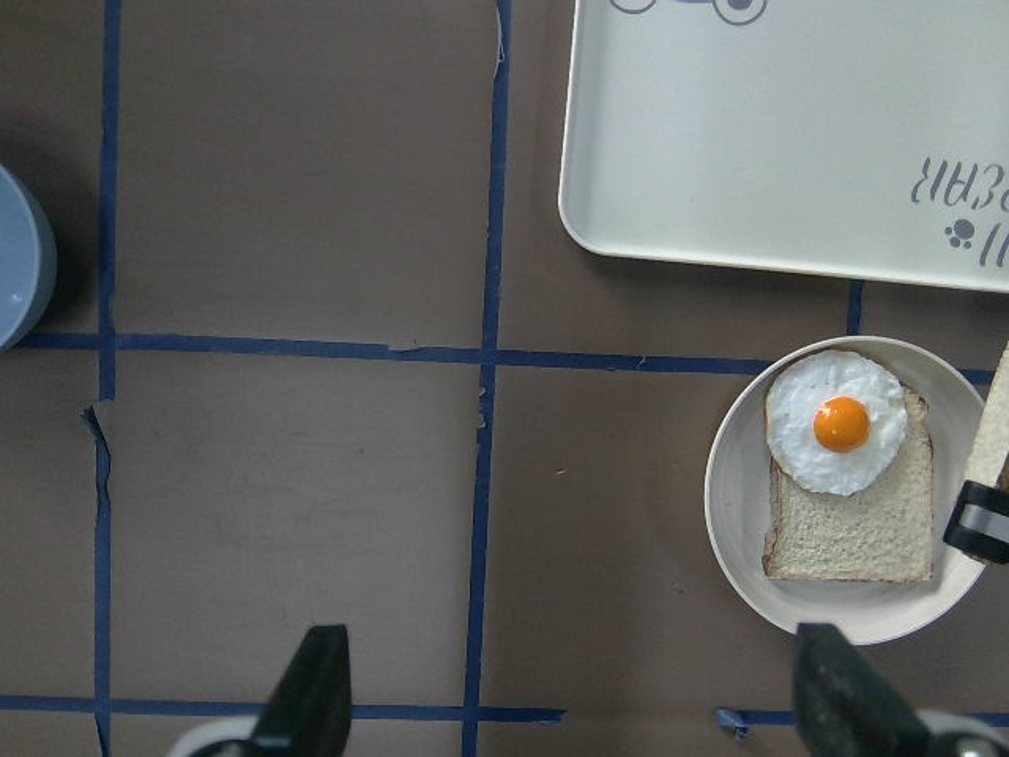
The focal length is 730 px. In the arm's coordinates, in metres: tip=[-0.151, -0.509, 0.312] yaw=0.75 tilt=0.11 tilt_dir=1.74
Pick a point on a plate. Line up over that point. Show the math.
Plate: at (874, 611)
Where the gripper would land: (503, 460)
Gap right in the picture ≈ 0.241 m
Gap up in the picture ≈ -0.105 m
Picture right, in the arm's axes = (cos(yaw), sin(yaw)) = (cos(0.75), sin(0.75)) = (0.732, 0.682)
Picture up, in the arm's axes = (-sin(yaw), cos(yaw)) = (-0.682, 0.732)
Move = gap right * picture right + gap up * picture up = 0.241 * (0.732, 0.682) + (-0.105) * (-0.682, 0.732) = (0.248, 0.088) m
New position = tip + move = (-0.151, -0.509) + (0.248, 0.088) = (0.097, -0.421) m
Length of the move = sqrt(0.248^2 + 0.088^2) = 0.263 m
Lined up before the move (within 0.02 m)? 0.263 >= 0.02, so no
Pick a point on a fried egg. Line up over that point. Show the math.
Fried egg: at (836, 413)
Where the gripper would land: (503, 460)
Gap right in the picture ≈ 0.204 m
Gap up in the picture ≈ 0.028 m
Picture right, in the arm's axes = (cos(yaw), sin(yaw)) = (cos(0.75), sin(0.75)) = (0.732, 0.682)
Picture up, in the arm's axes = (-sin(yaw), cos(yaw)) = (-0.682, 0.732)
Move = gap right * picture right + gap up * picture up = 0.204 * (0.732, 0.682) + 0.028 * (-0.682, 0.732) = (0.130, 0.160) m
New position = tip + move = (-0.151, -0.509) + (0.130, 0.160) = (-0.021, -0.349) m
Length of the move = sqrt(0.130^2 + 0.160^2) = 0.206 m
Lined up before the move (within 0.02 m)? 0.206 >= 0.02, so no
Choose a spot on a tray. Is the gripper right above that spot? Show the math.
Tray: at (776, 134)
Where the gripper would land: (503, 460)
Gap right in the picture ≈ 0.180 m
Gap up in the picture ≈ 0.207 m
Picture right, in the arm's axes = (cos(yaw), sin(yaw)) = (cos(0.75), sin(0.75)) = (0.732, 0.682)
Picture up, in the arm's axes = (-sin(yaw), cos(yaw)) = (-0.682, 0.732)
Move = gap right * picture right + gap up * picture up = 0.180 * (0.732, 0.682) + 0.207 * (-0.682, 0.732) = (-0.009, 0.274) m
New position = tip + move = (-0.151, -0.509) + (-0.009, 0.274) = (-0.160, -0.235) m
Length of the move = sqrt((-0.009)^2 + 0.274^2) = 0.274 m
Lined up (within 0.02 m)? 0.274 >= 0.02, so no
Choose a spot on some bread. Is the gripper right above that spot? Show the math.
Bread: at (871, 535)
Where the gripper would land: (503, 460)
Gap right in the picture ≈ 0.235 m
Gap up in the picture ≈ -0.053 m
Picture right, in the arm's axes = (cos(yaw), sin(yaw)) = (cos(0.75), sin(0.75)) = (0.732, 0.682)
Picture up, in the arm's axes = (-sin(yaw), cos(yaw)) = (-0.682, 0.732)
Move = gap right * picture right + gap up * picture up = 0.235 * (0.732, 0.682) + (-0.053) * (-0.682, 0.732) = (0.208, 0.121) m
New position = tip + move = (-0.151, -0.509) + (0.208, 0.121) = (0.057, -0.388) m
Length of the move = sqrt(0.208^2 + 0.121^2) = 0.241 m
Lined up (within 0.02 m)? 0.241 >= 0.02, so no
